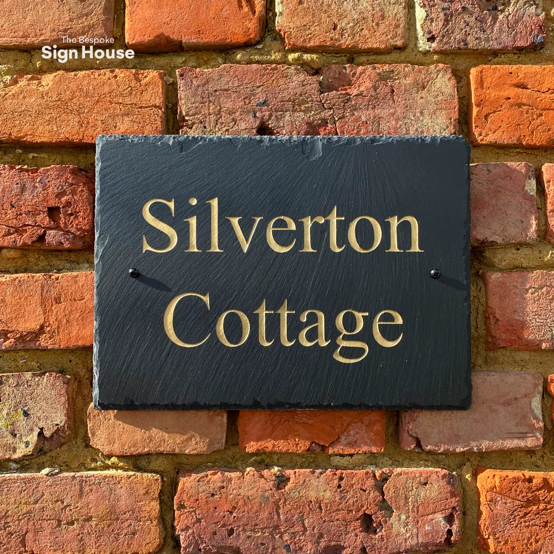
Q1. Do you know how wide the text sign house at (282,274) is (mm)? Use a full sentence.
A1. The span of the text sign house at (282,274) from edge to edge is 277 mm.

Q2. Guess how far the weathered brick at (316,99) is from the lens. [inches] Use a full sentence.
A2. In camera coordinates, the weathered brick at (316,99) has a depth of 24.2 in.

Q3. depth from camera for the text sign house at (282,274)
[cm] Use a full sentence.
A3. The estimated depth of the text sign house at (282,274) from the camera is 59.0 cm.

